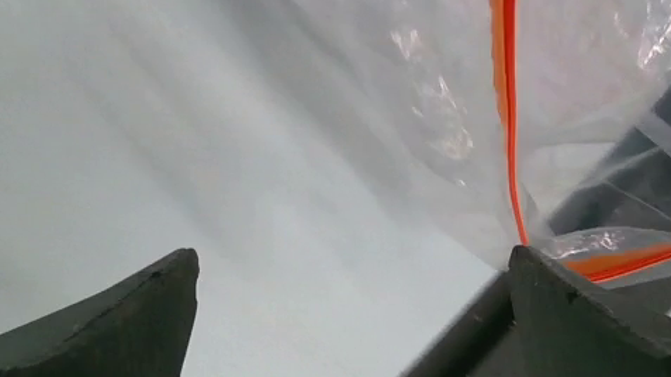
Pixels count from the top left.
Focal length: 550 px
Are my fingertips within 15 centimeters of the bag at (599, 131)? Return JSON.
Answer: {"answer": false}
